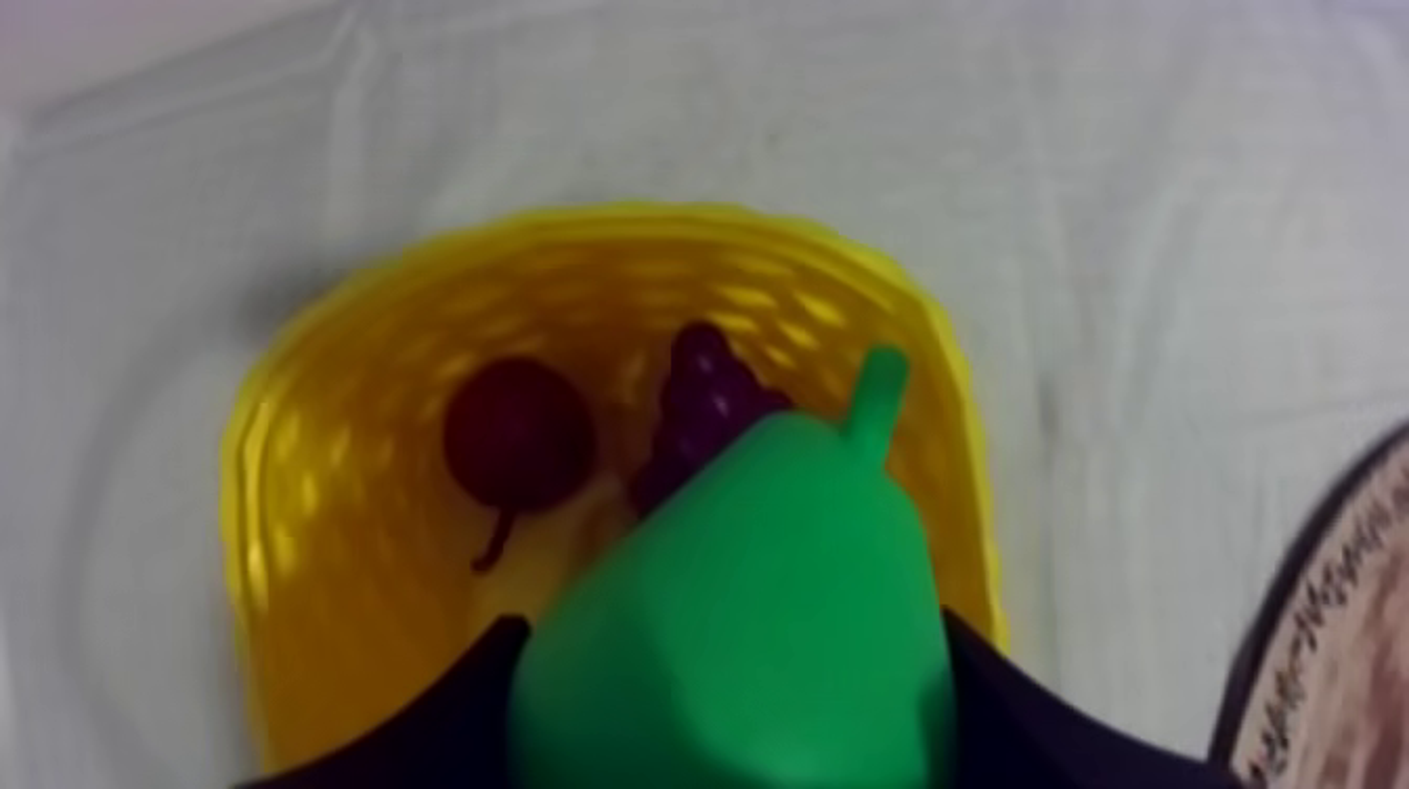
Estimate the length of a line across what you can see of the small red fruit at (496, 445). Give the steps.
Actual size ≈ 5.1 cm
Edge pixels: (453, 397), (550, 507)
Size in the image = sqrt((550 - 453)^2 + (507 - 397)^2) = 147 px
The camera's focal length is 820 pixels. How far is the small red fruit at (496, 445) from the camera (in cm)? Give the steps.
Distance = focal length * actual size / size in the image = 820 * 5.1 / 147 = 28.4 cm
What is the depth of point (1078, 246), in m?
0.308
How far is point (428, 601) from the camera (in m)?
0.267
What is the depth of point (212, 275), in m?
0.323
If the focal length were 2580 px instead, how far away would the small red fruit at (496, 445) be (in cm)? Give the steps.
Distance = focal length * actual size / size in the image = 2580 * 5.1 / 147 = 89.5 cm
